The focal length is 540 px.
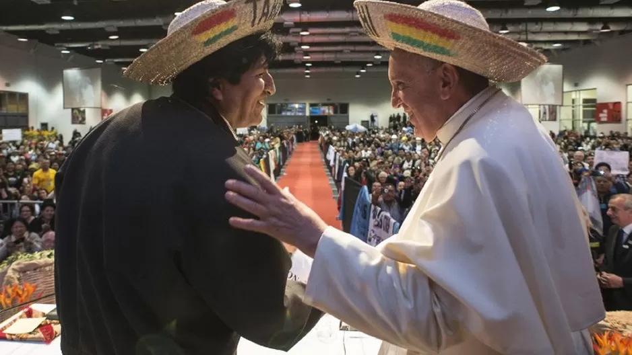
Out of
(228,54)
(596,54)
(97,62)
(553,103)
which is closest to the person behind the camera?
(228,54)

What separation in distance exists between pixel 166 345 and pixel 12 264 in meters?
2.45

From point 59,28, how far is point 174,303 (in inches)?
830

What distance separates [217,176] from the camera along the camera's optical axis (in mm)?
1133

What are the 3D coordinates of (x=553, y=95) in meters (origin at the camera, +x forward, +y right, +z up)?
(14.95, 6.60, 2.28)

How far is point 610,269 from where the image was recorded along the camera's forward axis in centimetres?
495

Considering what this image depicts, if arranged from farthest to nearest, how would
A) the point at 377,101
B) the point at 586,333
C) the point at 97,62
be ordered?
the point at 377,101 → the point at 97,62 → the point at 586,333

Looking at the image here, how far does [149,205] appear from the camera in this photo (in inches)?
44.6

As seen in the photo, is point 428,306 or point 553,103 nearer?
point 428,306

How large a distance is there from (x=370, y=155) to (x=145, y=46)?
14.3m

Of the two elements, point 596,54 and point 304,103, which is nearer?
point 596,54

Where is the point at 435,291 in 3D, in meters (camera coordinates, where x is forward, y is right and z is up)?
(1.23, 0.27, -0.26)

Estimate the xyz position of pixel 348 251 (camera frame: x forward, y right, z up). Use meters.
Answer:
(1.28, 0.08, -0.18)

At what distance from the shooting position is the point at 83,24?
18.9m

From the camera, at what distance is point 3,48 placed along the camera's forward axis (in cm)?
2230

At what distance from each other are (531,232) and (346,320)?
1.57 feet

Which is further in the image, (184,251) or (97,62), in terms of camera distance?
(97,62)

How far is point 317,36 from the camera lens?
74.4ft

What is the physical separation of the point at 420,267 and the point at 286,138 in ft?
91.5

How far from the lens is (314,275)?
1.29 meters

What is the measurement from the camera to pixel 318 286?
128 cm

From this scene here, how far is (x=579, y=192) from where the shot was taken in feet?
24.7

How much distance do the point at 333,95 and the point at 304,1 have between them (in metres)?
25.4
